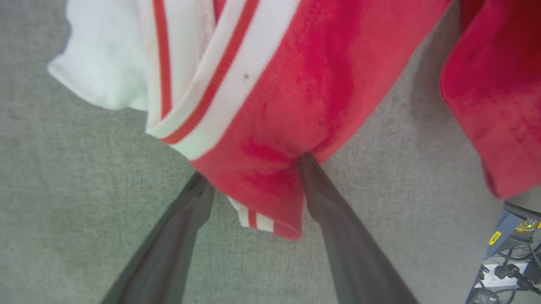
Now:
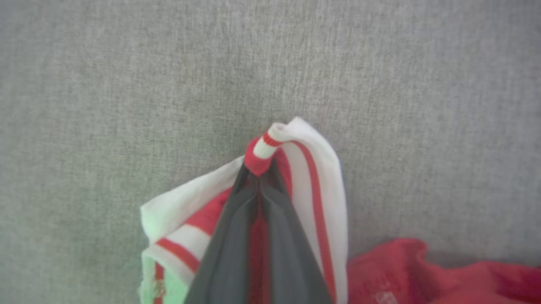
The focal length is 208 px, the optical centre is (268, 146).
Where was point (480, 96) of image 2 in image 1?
out of view
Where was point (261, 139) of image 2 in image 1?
moved
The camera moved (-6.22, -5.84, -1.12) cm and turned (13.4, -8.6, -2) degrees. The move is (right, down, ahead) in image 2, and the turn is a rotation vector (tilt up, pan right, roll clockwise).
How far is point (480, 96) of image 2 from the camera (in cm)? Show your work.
Match in image 1: out of view, so can't triangulate
Depth ≈ 8.4 cm
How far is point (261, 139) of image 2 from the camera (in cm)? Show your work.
Match in image 1: it moved, so can't triangulate
Depth ≈ 8.4 cm
